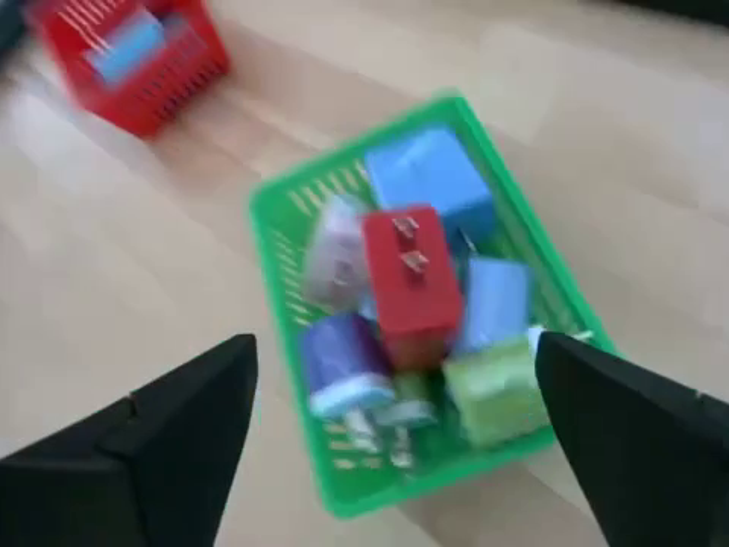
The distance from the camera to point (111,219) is 35 cm.
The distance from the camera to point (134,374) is 29 cm.
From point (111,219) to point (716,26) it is 39 cm.
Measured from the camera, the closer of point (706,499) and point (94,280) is point (706,499).
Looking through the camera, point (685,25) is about 26 cm away.
